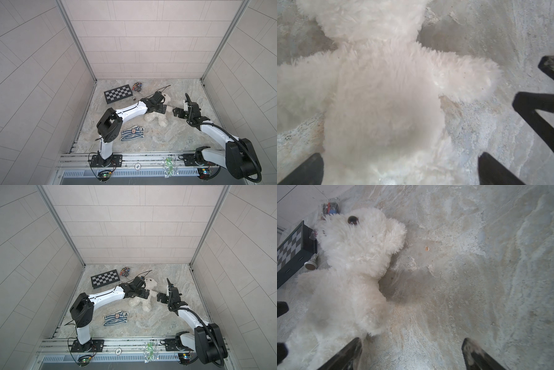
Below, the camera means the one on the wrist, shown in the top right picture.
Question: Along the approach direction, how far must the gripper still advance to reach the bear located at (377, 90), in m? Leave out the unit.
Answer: 0.043

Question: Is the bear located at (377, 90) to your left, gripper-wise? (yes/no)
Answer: Yes.

